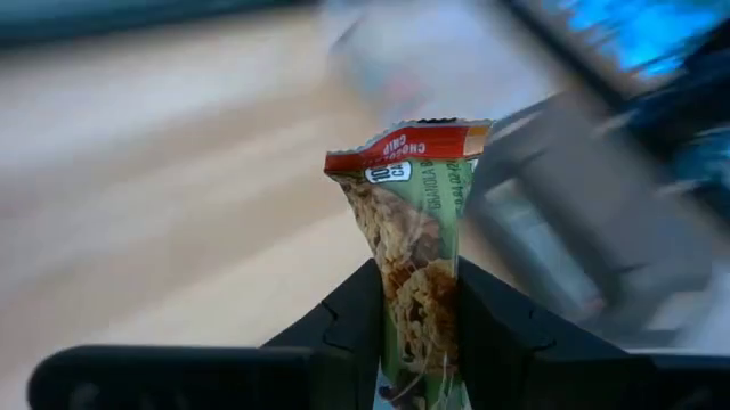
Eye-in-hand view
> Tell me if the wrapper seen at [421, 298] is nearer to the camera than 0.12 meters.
Yes
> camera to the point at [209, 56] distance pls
0.365 meters
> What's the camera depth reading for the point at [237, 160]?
0.314 meters
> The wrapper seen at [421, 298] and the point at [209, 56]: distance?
0.371 meters
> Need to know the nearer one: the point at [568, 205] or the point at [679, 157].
The point at [568, 205]
